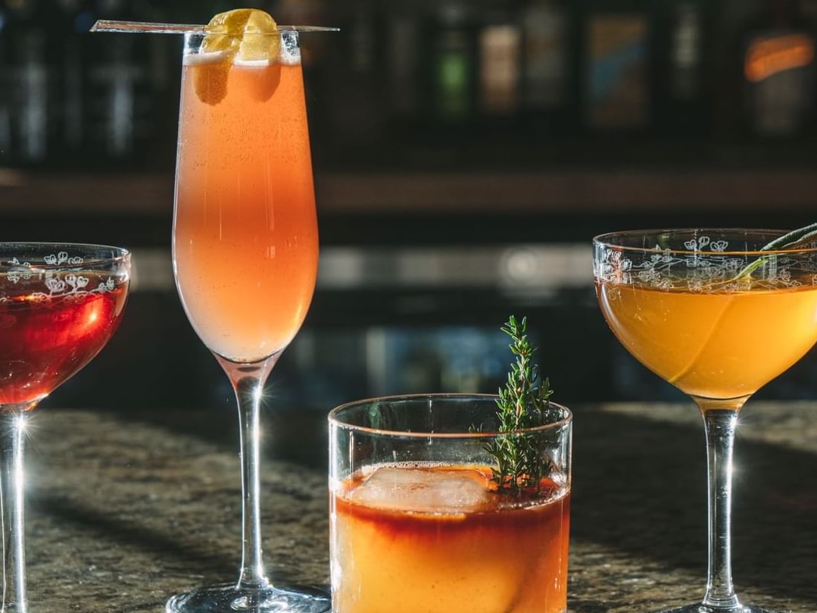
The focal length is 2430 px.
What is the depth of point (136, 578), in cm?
100.6
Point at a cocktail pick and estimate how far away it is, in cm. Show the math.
Location: (177, 27)
Edge pixels: (88, 29), (338, 29)
Span in pixels = 338 - 88 = 250 px
True span ~ 10.2 cm
Depth = focal length * true span / span in pixels = 2430 * 10.2 / 250 = 99.1 cm
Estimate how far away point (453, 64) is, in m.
2.367
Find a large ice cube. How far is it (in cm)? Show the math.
Location: (423, 489)
Edge pixels: (351, 491), (488, 491)
Span in pixels = 488 - 351 = 137 px
True span ~ 5.0 cm
Depth = focal length * true span / span in pixels = 2430 * 5.0 / 137 = 88.7 cm
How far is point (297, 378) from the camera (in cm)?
220.9
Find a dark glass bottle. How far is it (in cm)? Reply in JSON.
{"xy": [127, 54], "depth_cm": 224.5}
